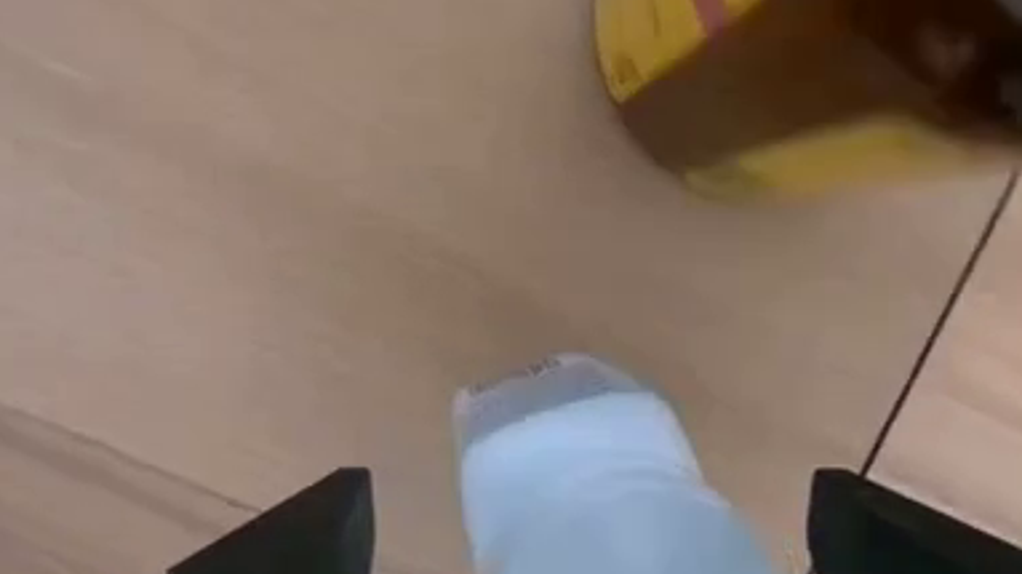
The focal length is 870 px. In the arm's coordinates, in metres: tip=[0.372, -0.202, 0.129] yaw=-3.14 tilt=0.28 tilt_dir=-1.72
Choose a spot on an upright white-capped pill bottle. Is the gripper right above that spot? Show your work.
Upright white-capped pill bottle: at (612, 567)
Where the gripper would land: (600, 496)
Offset right in the image ≈ 0.001 m
Offset up in the image ≈ -0.009 m
Image right, in the arm's axes = (cos(yaw), sin(yaw)) = (cos(-3.14), sin(-3.14)) = (-1.000, -0.002)
Image up, in the arm's axes = (-sin(yaw), cos(yaw)) = (0.002, -1.000)
Move = offset right · image right + offset up · image up = 0.001 · (-1.000, -0.002) + (-0.009) · (0.002, -1.000) = (-0.001, 0.009) m
New position = tip + move = (0.372, -0.202) + (-0.001, 0.009) = (0.371, -0.193) m
Length of the move = √((-0.001)² + 0.009²) = 0.009 m
Lined up (within 0.02 m)? 0.009 < 0.02, so yes
